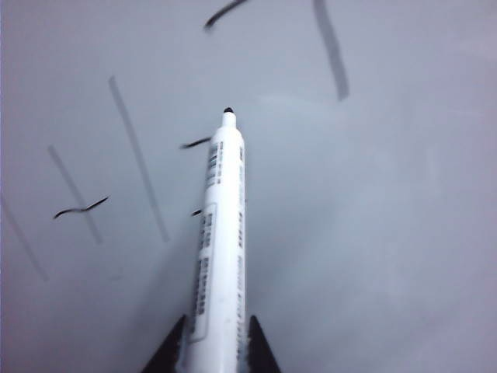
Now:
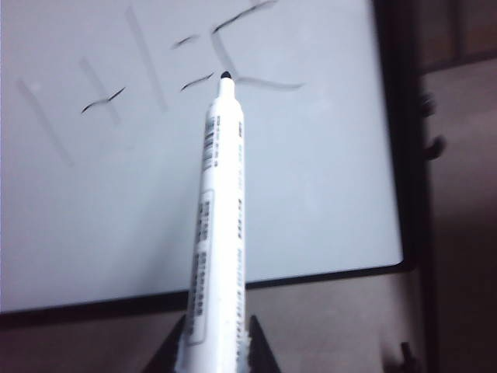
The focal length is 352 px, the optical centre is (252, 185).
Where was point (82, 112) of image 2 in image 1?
[55, 217]
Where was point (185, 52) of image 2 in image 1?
[196, 160]
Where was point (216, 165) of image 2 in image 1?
moved
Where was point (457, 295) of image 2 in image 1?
out of view
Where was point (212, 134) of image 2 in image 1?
moved
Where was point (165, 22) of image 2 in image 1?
[167, 111]
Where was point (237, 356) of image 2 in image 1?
moved
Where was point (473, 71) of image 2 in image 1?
out of view
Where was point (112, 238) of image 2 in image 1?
out of view
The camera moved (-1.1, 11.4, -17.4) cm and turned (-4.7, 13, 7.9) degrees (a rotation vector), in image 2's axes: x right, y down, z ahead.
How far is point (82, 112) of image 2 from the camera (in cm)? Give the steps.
In image 1: (55, 217)
Lens distortion: small
Without the rotation = (55, 217) rotated by (4.7, -13, -7.9) degrees = (-59, 228)
Shift in x = -59 − 82 = -141 px
Pixels from centre = -59 − 252 = -311 px
Depth = (focal length × move right − pixels from centre × move ahead) / shift = (352 × (-1.1) − (-311) × (-17.4)) / (-141) = (-387.2 − 5411.4) / (-141) = -5798.6 / (-141) = 41.1 cm
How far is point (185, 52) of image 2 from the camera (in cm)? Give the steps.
In image 1: (196, 160)
Lens distortion: small
Without the rotation = (196, 160) rotated by (4.7, -13, -7.9) degrees = (103, 142)
Shift in y = 142 − 52 = 90 px
Pixels from centre = 142 − 185 = -43 px
Depth = (focal length × move down − pixels from centre × move ahead) / shift = (352 × 11.4 − (-43) × (-17.4)) / 90 = (4012.8 − 748.2) / 90 = 3264.6 / 90 = 36.3 cm
